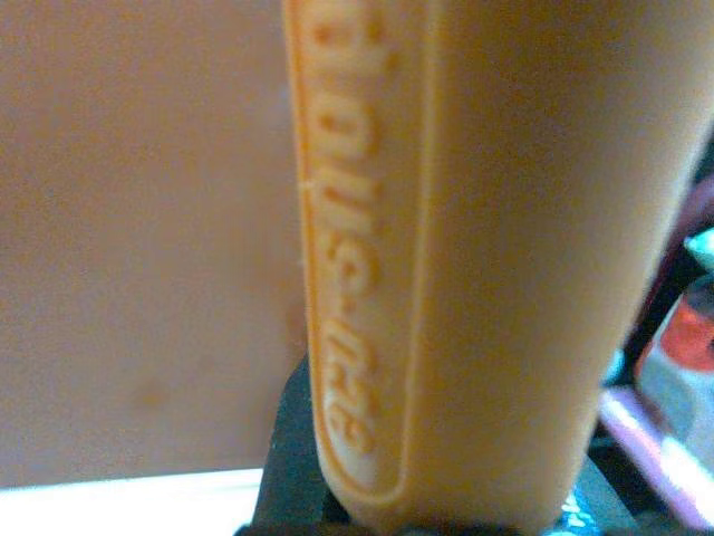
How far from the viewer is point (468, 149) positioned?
0.041 meters

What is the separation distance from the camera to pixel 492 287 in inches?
1.80

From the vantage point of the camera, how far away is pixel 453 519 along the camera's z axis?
61 mm

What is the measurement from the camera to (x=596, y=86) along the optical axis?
0.038 m

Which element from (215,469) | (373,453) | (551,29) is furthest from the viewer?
(215,469)

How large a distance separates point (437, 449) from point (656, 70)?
46mm

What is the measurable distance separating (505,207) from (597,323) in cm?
1.9

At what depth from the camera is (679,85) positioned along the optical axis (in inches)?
1.51

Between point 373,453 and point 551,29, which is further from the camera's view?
point 373,453

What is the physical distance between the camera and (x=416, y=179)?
44mm

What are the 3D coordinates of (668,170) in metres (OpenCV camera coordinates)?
(0.030, -0.010, 0.044)

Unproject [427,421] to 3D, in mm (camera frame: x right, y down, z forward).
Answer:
(8, 18, 55)

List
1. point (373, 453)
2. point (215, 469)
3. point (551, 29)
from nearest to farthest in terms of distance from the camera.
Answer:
point (551, 29) < point (373, 453) < point (215, 469)

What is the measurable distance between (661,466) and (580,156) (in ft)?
2.414

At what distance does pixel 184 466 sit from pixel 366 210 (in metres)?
0.886

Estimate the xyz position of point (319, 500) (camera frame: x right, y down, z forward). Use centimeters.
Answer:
(-0.6, 3.4, 6.6)

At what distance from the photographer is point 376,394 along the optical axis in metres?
0.057

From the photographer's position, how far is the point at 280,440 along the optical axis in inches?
2.79

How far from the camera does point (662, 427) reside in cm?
60.4

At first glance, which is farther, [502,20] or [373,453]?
[373,453]

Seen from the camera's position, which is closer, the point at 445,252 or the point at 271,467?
the point at 445,252
